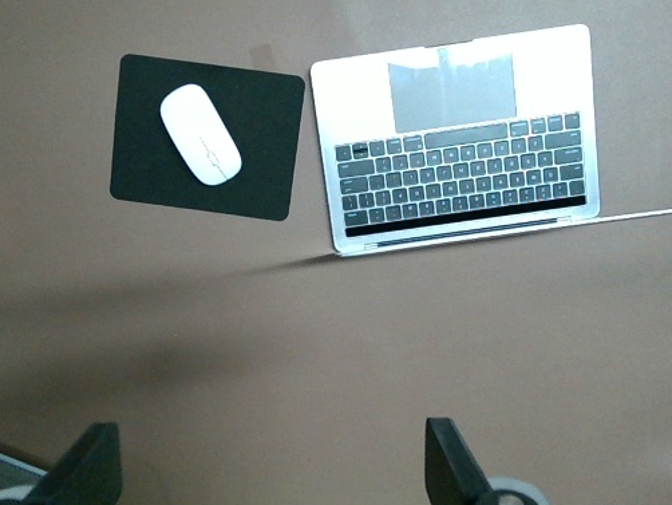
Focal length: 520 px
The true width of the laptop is 299 millimetres.
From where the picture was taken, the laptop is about 571 millimetres away.
